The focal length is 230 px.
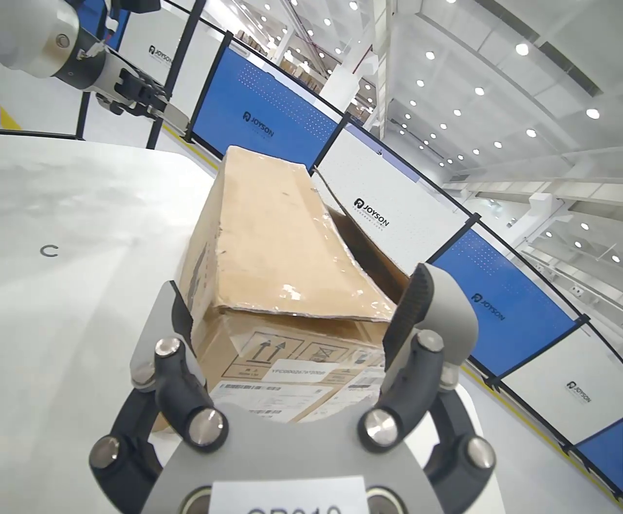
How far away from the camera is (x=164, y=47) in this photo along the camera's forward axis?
2363mm

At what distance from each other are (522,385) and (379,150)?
112.92 inches

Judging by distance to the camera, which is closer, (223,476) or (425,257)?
(223,476)

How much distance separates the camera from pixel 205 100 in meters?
2.510

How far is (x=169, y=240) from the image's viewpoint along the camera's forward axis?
36.4 cm

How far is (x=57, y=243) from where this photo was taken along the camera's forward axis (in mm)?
255

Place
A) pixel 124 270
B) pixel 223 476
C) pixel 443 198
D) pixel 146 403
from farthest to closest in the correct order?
1. pixel 443 198
2. pixel 124 270
3. pixel 146 403
4. pixel 223 476

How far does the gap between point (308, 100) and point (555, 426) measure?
14.380 ft

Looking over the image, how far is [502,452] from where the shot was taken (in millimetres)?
1576

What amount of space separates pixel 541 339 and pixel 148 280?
10.568 ft

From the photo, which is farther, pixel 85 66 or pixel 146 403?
pixel 85 66

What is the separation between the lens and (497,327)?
7.536 feet

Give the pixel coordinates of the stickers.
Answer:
(302, 375)

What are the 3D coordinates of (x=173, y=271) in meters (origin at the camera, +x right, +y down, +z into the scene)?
(-0.180, 0.018, 0.323)

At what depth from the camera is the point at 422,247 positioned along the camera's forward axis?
2323 millimetres

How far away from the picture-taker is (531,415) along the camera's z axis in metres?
2.378

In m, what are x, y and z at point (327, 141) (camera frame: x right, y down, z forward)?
(0.227, -1.164, 2.296)

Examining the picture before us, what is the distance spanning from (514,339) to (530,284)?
61.3 cm
